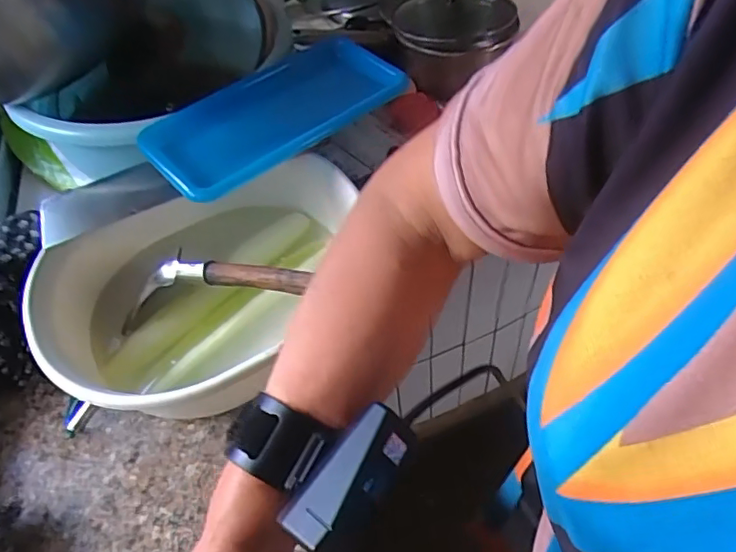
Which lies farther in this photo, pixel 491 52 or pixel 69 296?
pixel 491 52

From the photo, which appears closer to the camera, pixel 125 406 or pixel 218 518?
pixel 218 518

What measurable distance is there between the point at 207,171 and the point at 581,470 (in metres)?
0.471

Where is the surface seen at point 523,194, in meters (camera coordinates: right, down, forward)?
(0.060, -0.032, 0.222)

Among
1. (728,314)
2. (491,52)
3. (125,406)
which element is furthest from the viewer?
(491,52)

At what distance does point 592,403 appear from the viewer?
0.575ft

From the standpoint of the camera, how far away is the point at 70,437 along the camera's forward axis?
559 mm

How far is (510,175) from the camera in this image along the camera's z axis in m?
0.225

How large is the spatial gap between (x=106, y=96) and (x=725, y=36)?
72.2cm

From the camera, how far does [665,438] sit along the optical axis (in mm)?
156

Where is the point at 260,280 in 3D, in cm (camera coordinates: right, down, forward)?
(-9.5, 0.4, 50.5)

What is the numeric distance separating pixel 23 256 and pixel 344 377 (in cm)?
47.1

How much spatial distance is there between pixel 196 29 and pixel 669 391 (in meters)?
0.868

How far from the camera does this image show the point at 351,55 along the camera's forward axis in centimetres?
65.7

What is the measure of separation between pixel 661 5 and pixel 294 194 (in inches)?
19.30

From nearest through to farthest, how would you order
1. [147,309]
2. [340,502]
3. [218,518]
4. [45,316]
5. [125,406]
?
[340,502] < [218,518] < [125,406] < [45,316] < [147,309]

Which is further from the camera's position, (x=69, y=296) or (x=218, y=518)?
(x=69, y=296)

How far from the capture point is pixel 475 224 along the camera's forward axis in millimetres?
256

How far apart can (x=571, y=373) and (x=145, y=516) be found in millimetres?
454

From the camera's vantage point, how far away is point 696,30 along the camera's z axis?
0.501ft

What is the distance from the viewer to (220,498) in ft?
0.897

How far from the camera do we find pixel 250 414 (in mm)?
286

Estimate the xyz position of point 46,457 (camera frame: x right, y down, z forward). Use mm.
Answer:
(-309, 175, 549)
